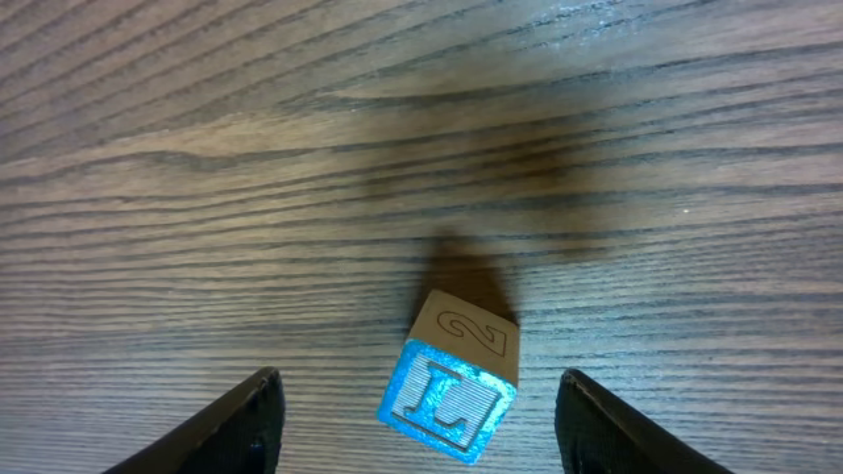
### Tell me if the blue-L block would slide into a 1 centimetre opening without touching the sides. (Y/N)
N

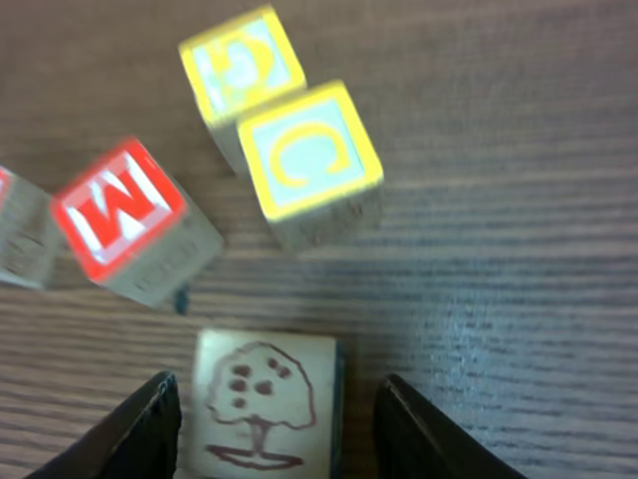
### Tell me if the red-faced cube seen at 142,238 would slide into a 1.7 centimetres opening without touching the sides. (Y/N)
N

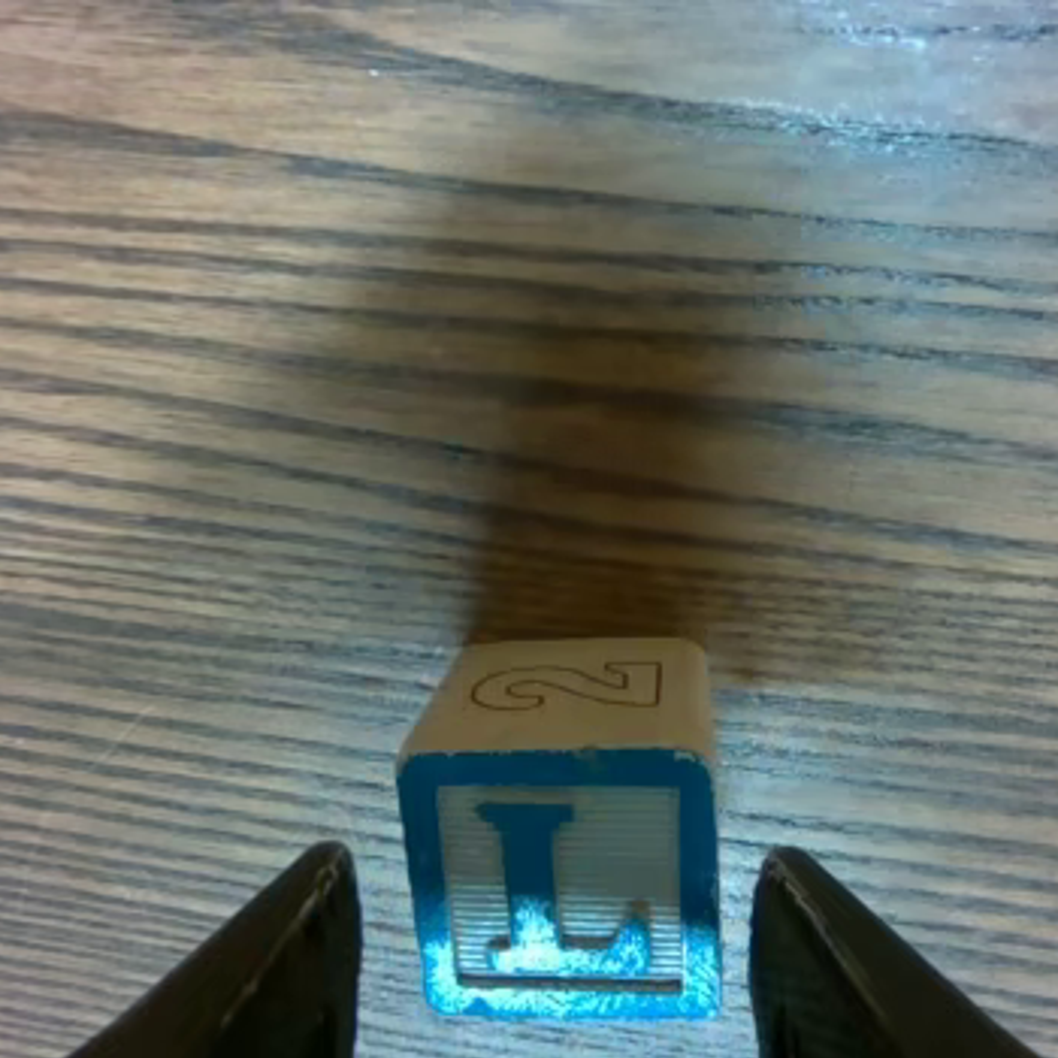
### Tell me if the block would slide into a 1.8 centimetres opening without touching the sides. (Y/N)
N

